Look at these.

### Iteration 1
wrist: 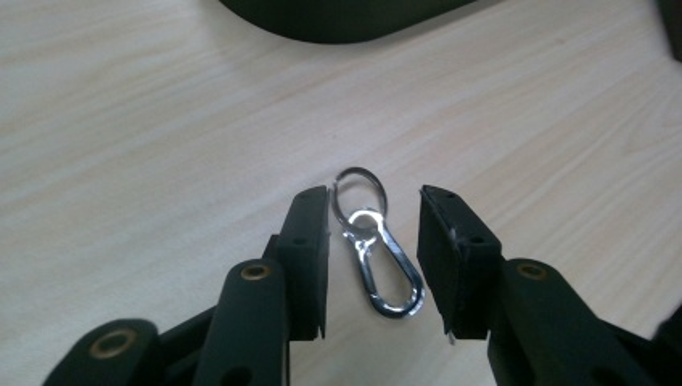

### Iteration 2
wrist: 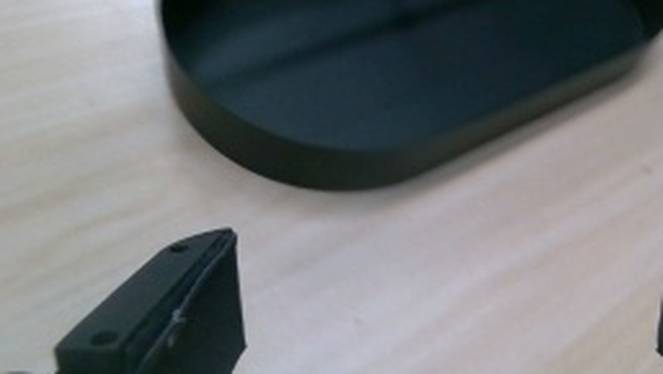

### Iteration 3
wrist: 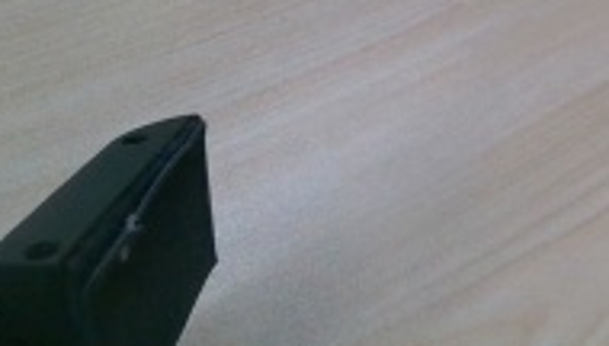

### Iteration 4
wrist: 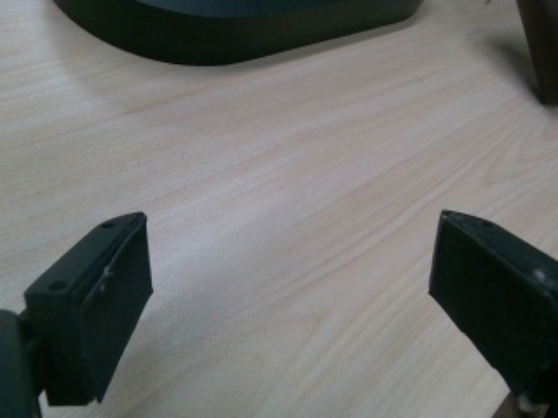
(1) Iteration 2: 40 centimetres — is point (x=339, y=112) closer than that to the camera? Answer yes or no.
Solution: Yes
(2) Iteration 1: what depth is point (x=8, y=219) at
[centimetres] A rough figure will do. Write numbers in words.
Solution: Thirteen centimetres
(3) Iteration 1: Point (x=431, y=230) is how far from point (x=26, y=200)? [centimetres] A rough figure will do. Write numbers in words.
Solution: Fifteen centimetres
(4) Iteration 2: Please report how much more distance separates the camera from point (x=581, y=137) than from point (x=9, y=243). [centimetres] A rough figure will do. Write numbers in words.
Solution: Seven centimetres
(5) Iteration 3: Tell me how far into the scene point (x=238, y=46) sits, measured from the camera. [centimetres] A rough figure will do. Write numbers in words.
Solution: Seventeen centimetres
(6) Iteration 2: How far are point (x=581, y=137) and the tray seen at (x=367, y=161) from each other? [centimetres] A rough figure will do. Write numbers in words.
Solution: Thirteen centimetres
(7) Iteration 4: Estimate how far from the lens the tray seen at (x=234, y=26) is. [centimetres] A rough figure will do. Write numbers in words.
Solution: Eighteen centimetres
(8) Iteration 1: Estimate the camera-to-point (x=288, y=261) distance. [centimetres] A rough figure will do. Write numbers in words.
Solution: Eight centimetres
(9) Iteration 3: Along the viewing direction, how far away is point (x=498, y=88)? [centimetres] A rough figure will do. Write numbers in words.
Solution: Seventeen centimetres
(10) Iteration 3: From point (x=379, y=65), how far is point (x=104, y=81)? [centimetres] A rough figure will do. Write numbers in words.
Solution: Six centimetres
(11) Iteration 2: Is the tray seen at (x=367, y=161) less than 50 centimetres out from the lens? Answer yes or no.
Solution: Yes
